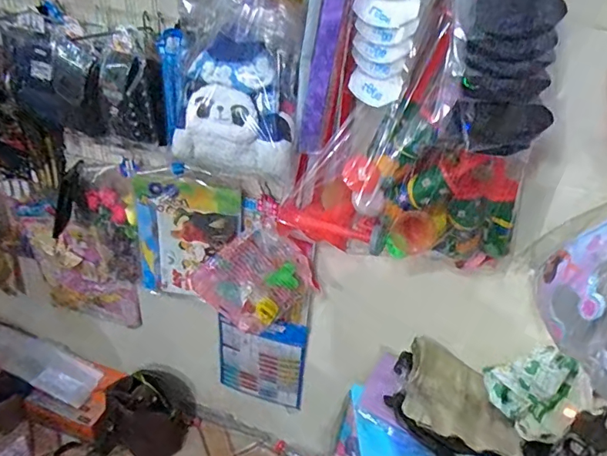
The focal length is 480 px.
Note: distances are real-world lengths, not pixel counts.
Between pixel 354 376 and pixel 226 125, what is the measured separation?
75.7 cm

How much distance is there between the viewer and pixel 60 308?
1458mm

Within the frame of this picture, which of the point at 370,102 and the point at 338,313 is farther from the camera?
the point at 338,313

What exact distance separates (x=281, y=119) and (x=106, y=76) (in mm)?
343

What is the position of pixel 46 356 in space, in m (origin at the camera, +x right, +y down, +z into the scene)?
(-0.841, 0.420, 1.560)

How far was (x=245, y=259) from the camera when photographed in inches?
41.88

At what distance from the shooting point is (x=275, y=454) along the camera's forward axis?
4.783ft

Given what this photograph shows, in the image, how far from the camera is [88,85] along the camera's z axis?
2.907 ft

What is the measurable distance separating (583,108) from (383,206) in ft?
1.099

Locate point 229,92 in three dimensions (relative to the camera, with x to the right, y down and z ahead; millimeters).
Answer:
(-118, -218, 765)

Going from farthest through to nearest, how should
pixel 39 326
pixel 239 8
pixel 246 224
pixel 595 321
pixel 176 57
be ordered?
pixel 39 326 > pixel 246 224 > pixel 176 57 > pixel 239 8 > pixel 595 321

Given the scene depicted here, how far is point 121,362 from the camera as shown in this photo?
1.653 m

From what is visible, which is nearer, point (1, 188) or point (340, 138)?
point (340, 138)

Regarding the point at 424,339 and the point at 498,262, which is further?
the point at 424,339

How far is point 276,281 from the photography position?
1058 millimetres

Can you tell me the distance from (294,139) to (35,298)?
43.97 inches

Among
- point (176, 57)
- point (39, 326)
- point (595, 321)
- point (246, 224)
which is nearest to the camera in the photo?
point (595, 321)

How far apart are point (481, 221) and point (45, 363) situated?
4.740ft

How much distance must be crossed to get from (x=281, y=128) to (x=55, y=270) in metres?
0.900

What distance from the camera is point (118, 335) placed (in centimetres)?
157.7

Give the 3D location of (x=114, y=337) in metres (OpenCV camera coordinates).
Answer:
(-0.624, 0.362, 1.570)

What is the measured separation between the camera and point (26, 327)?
1.540 meters

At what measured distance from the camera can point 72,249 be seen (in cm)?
126.6
